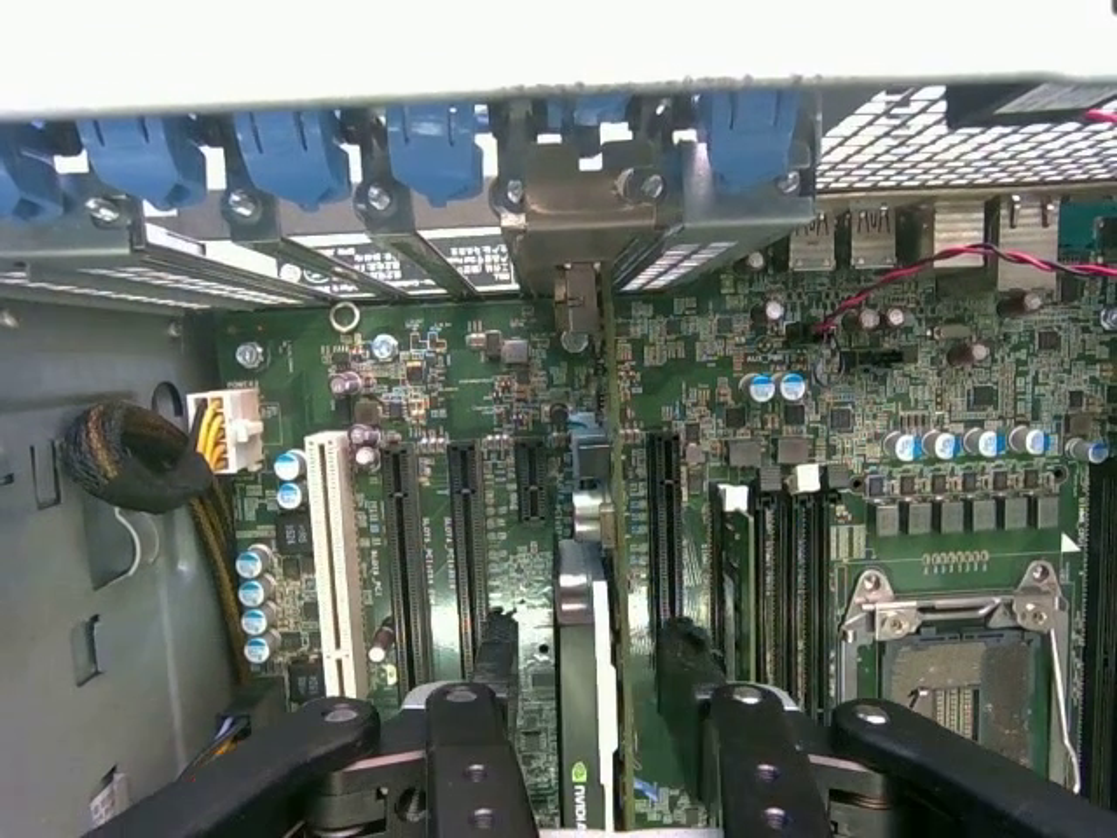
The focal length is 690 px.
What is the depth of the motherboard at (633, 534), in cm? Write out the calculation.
True size ≈ 27.0 cm
Endpoints: (244, 576), (1089, 487)
Size in the image = √((1089 - 244)² + (576 - 487)²) = 850 px
Depth = focal length × true size / size in the image = 690 × 27.0 / 850 = 21.9 cm
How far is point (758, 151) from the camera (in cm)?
9.2
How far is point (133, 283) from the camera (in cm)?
13.7
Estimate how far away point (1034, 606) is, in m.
0.219
